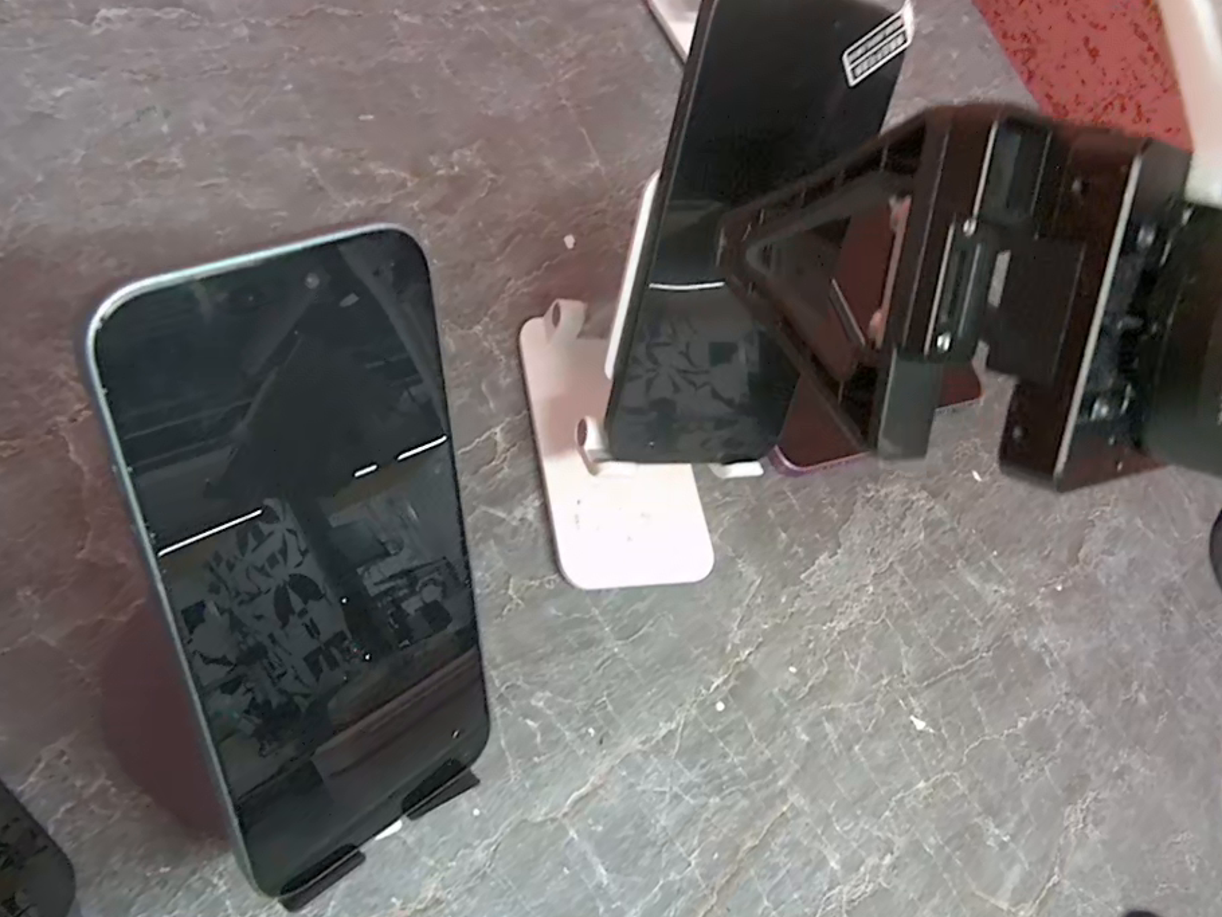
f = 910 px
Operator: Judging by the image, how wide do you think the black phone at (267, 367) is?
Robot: Approximately 6.9 cm.
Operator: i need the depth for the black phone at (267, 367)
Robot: Approximately 18.1 cm.
